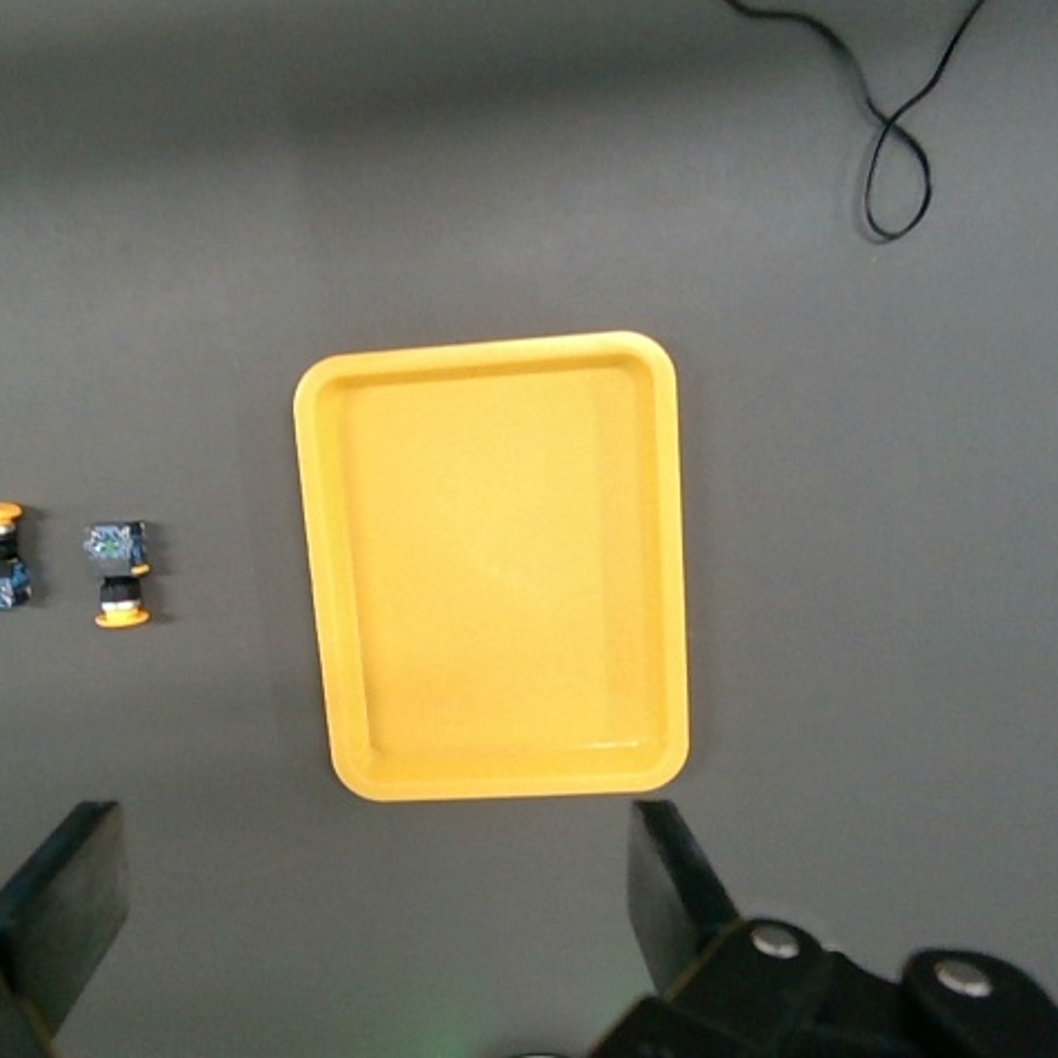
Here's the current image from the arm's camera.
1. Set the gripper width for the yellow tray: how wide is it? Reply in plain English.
That'd be about 0.263 m.
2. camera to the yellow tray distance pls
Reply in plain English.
The camera is 0.633 m from the yellow tray.
